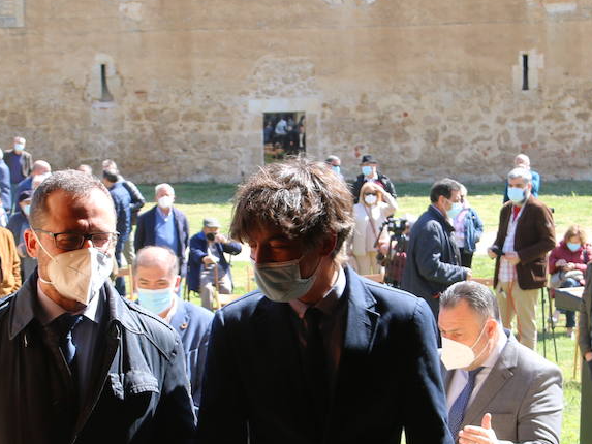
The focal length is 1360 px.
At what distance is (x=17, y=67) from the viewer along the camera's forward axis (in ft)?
91.4

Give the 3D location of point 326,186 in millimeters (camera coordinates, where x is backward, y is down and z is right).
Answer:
(-3335, -86, 75)

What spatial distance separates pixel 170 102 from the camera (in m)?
28.0

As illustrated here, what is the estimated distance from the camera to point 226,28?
2785cm

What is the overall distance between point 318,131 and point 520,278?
1687 centimetres

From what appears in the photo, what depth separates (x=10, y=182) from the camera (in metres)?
21.7

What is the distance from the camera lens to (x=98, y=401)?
3.26 metres

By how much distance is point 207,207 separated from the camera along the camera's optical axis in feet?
76.6

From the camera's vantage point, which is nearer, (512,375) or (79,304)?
(79,304)

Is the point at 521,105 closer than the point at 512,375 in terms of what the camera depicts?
No

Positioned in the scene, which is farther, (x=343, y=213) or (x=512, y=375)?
(x=512, y=375)

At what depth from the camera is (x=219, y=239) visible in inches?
569

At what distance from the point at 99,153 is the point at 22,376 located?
25149mm

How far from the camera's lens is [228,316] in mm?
3351

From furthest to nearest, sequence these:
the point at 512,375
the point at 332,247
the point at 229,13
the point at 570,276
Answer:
1. the point at 229,13
2. the point at 570,276
3. the point at 512,375
4. the point at 332,247

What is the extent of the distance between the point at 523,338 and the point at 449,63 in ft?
56.1

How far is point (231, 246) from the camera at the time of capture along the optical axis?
13.2 ft

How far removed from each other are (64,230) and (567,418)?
7.06 m

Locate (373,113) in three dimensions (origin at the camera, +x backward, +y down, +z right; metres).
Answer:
(-27.96, -2.21, 1.57)

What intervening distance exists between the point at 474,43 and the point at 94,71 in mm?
7735

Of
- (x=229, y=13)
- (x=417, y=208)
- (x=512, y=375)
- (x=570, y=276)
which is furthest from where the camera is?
(x=229, y=13)

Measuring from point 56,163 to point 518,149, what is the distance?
9.44m

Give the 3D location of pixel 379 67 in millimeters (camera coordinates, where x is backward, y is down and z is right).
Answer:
(-27928, -3120, 1688)
